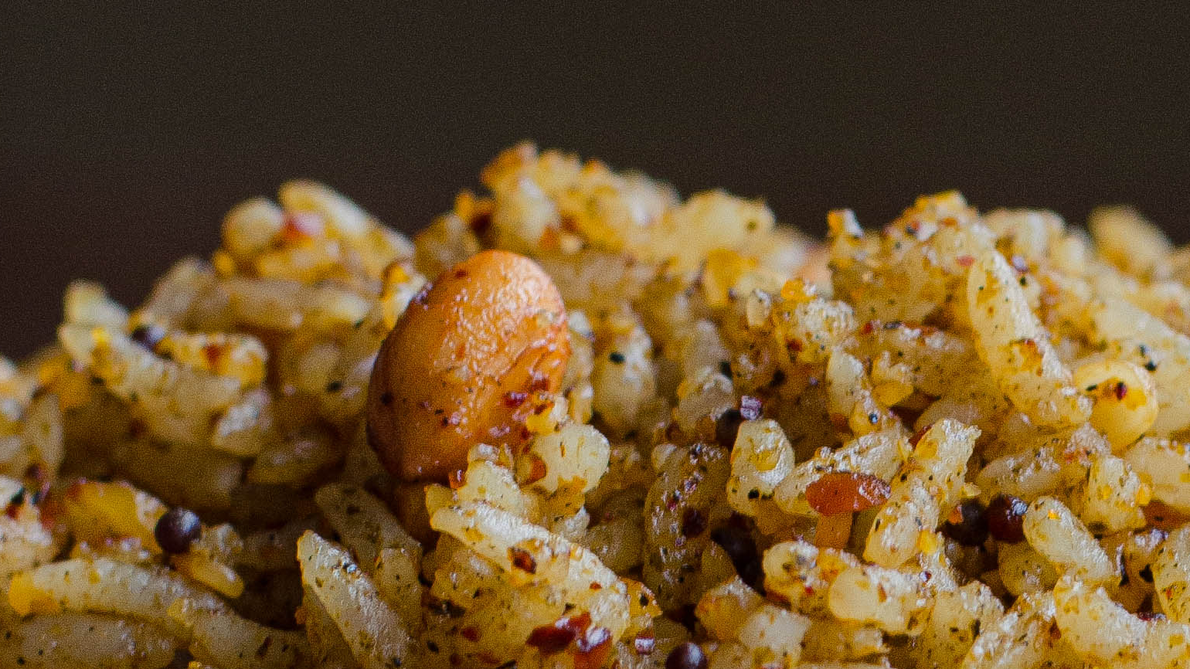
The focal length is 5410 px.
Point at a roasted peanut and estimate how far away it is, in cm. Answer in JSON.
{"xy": [469, 365], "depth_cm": 29.1}
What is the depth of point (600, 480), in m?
0.30
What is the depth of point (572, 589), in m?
0.28
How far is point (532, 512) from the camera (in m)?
0.29
